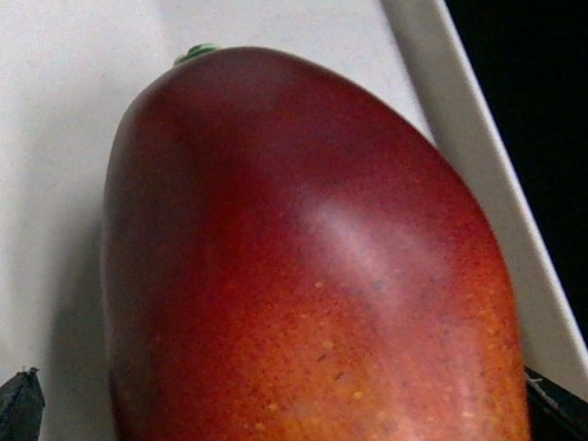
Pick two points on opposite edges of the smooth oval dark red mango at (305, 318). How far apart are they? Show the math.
Physical span ≈ 5.4 cm
Endpoints: (107, 344), (510, 293)
Apparent span = √((510 - 107)² + (344 - 293)²) = 406 px
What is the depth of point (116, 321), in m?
0.074
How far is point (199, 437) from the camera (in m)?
0.063
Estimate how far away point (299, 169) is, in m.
0.070
